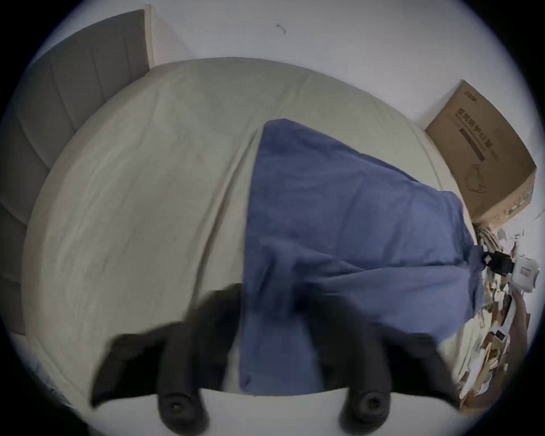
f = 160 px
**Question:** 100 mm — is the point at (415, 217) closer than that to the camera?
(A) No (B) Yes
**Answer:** A

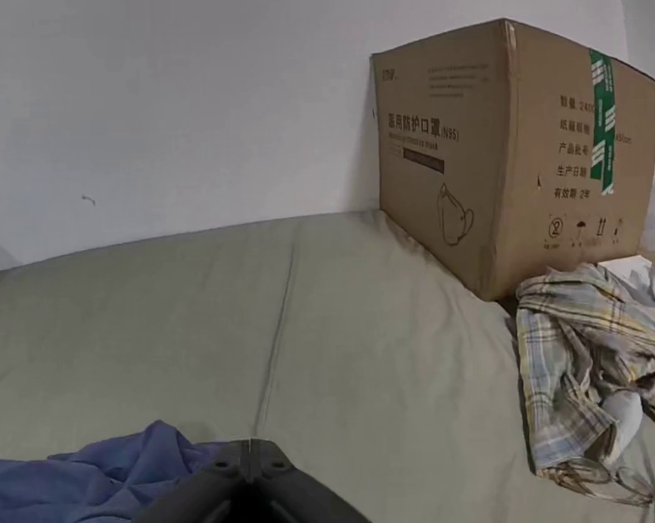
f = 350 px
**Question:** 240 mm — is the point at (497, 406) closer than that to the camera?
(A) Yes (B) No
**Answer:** B

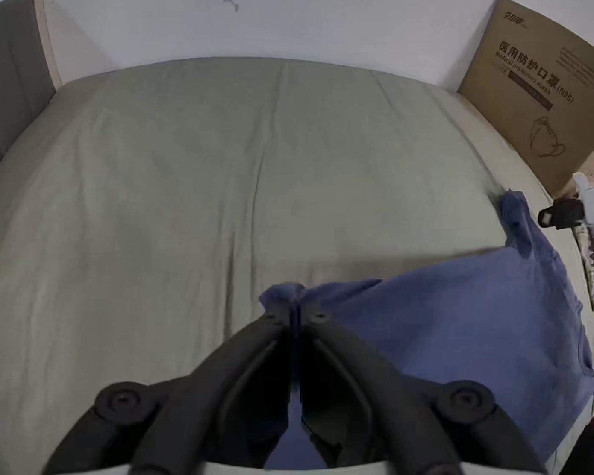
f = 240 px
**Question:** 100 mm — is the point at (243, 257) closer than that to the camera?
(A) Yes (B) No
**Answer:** B

